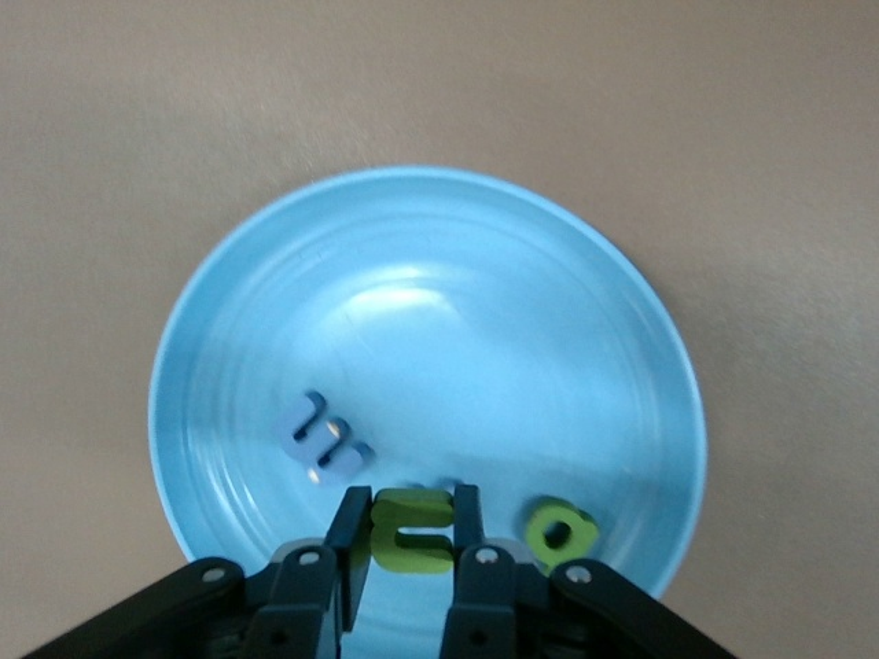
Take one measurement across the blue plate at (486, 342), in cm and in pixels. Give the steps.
True size: about 18.8 cm
Edge pixels: (156, 359), (697, 390)
Apparent size = sqrt((697 - 156)^2 + (390 - 359)^2) = 542 px
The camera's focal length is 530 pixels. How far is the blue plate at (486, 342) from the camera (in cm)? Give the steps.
Depth = focal length * true size / apparent size = 530 * 18.8 / 542 = 18.4 cm
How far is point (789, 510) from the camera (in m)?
0.20
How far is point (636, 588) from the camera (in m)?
0.11
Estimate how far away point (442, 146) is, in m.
0.19
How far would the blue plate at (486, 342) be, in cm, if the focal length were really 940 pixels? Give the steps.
Depth = focal length * true size / apparent size = 940 * 18.8 / 542 = 32.6 cm
